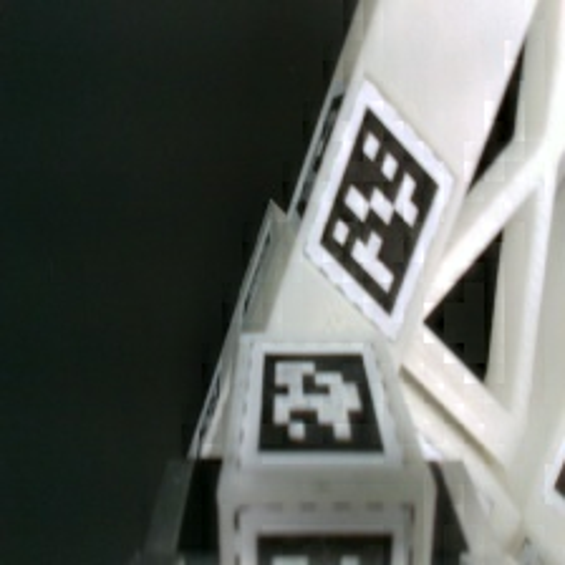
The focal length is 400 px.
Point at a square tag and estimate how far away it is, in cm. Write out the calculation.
Pixel: (377, 218)
Opposite edges: (322, 191), (435, 229)
Apparent span = √((435 − 322)² + (229 − 191)²) = 119 px
Physical span ≈ 3.4 cm
Depth = focal length × physical span ÷ apparent span = 400 × 3.4 ÷ 119 = 11.4 cm
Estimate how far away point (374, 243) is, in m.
0.118
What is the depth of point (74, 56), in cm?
17.6
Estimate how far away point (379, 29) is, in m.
0.112
